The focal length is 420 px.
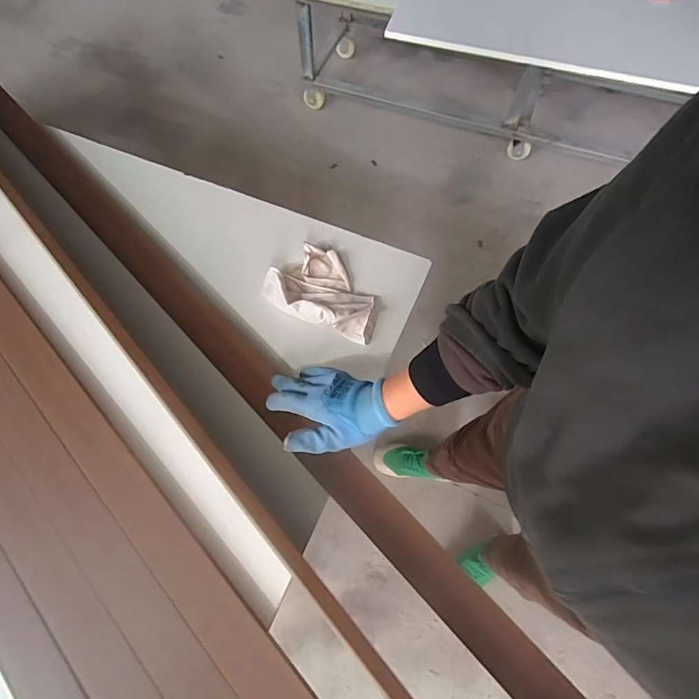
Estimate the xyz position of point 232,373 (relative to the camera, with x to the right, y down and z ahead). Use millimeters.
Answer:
(-172, 35, 615)

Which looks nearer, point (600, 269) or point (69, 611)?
point (600, 269)

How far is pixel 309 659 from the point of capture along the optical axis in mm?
1150

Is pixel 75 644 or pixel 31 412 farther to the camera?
pixel 31 412

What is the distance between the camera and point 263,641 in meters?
0.485

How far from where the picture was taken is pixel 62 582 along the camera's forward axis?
0.501 meters

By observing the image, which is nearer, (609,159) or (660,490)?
(660,490)

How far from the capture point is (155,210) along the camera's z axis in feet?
2.576

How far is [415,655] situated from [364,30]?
258.9cm

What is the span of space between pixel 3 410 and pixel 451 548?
3.636ft

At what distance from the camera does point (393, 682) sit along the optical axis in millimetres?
406

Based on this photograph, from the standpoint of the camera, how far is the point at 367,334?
657 millimetres

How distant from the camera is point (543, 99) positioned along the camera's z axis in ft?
6.923

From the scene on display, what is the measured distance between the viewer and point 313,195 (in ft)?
5.888

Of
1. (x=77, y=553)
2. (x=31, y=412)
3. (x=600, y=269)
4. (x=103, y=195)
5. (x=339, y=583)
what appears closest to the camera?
(x=600, y=269)

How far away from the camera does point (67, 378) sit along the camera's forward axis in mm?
614

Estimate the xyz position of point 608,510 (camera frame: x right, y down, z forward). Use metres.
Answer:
(0.151, 0.094, 0.251)

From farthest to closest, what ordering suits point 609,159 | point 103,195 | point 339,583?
point 609,159
point 339,583
point 103,195

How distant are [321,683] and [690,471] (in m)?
1.263

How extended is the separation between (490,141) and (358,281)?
5.060 feet

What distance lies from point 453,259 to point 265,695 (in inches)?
59.78

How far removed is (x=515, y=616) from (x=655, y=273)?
1237 millimetres

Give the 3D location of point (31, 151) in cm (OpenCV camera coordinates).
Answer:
(-61.9, -38.5, 81.3)
